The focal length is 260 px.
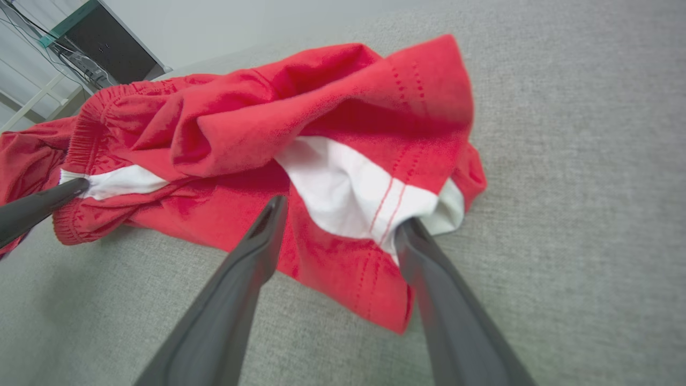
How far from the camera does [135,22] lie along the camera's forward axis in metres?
0.800

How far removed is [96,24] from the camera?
148.7 centimetres

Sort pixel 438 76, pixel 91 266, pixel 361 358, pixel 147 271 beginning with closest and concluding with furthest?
pixel 438 76 < pixel 361 358 < pixel 147 271 < pixel 91 266

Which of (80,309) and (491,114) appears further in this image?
(80,309)

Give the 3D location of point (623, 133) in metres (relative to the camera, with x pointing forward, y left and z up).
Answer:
(0.113, -0.128, 0.027)

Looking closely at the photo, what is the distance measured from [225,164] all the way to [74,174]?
163 millimetres

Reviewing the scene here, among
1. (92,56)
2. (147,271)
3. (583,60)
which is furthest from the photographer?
(92,56)

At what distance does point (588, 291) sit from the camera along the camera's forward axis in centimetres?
9.0

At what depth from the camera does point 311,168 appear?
0.105 m

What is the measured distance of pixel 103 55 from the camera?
1536 millimetres

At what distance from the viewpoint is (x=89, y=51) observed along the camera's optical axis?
146.4 cm

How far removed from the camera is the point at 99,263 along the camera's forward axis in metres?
0.210

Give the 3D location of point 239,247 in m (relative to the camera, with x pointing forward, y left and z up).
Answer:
(0.081, 0.032, -0.018)

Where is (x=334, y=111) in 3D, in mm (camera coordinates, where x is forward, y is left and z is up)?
(96, 3, 29)

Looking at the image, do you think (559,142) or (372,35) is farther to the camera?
(372,35)

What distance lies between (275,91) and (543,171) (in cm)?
13.7

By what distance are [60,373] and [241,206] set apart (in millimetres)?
189

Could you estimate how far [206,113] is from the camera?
0.129 metres

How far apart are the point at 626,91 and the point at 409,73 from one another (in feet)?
0.429

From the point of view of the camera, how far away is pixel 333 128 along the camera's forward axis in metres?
0.099

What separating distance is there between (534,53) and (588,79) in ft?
0.123

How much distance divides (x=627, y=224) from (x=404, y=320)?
9.4cm

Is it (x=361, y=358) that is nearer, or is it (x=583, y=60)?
(x=361, y=358)
